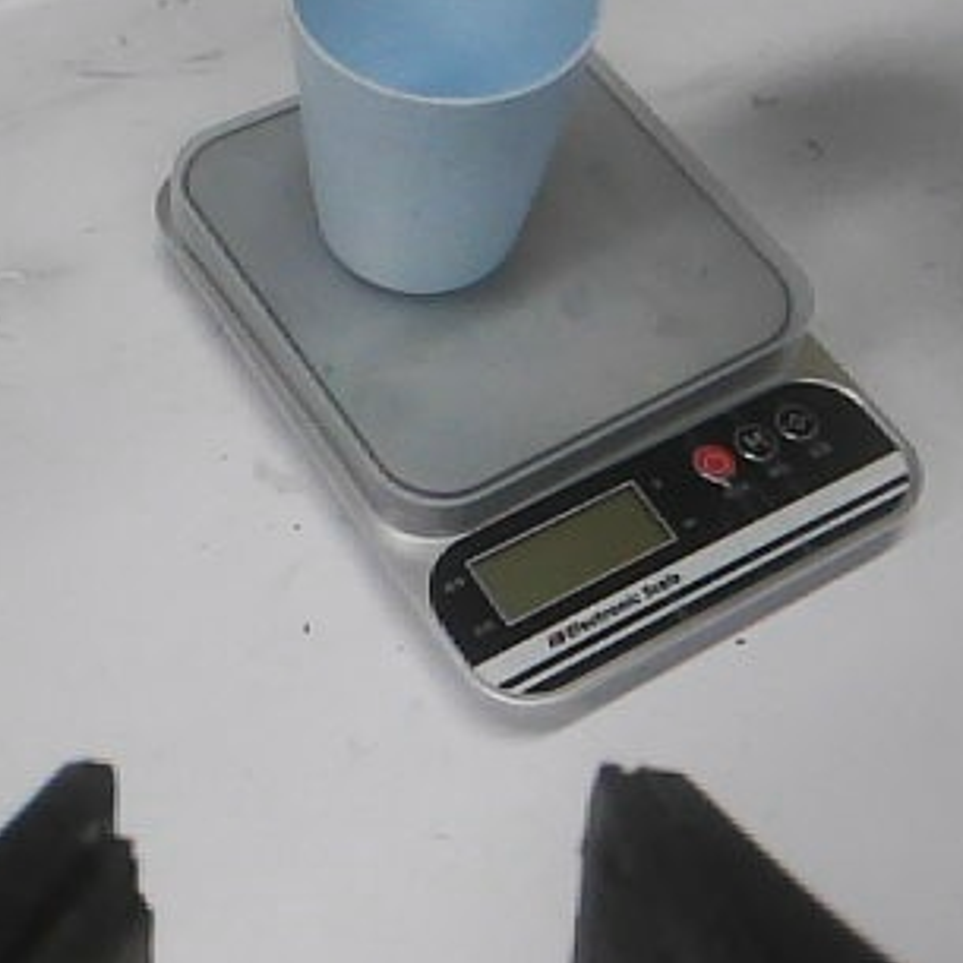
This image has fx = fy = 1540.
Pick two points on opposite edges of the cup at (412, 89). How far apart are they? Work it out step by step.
Real span ≈ 6.4 cm
Endpoints: (301, 89), (573, 89)
Span in pixels = 573 - 301 = 272 px
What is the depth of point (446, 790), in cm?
38.9
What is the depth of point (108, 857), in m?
0.114
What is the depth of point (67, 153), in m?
0.496
